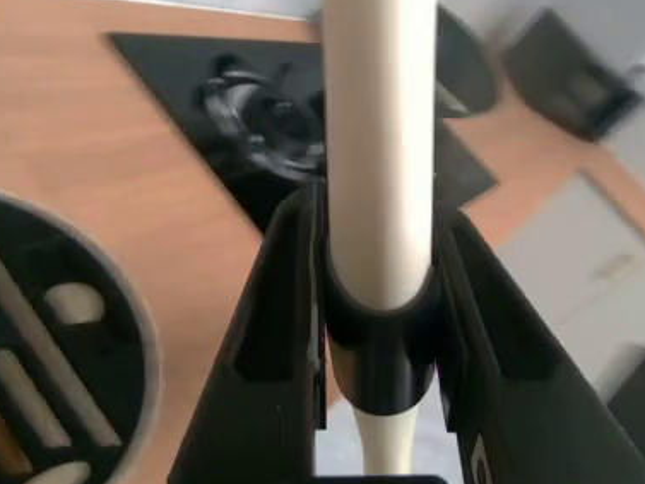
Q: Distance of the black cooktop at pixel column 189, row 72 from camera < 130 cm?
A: Yes
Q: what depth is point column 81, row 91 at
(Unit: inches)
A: 22.6 in
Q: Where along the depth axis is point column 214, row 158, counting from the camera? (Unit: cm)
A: 61.0 cm
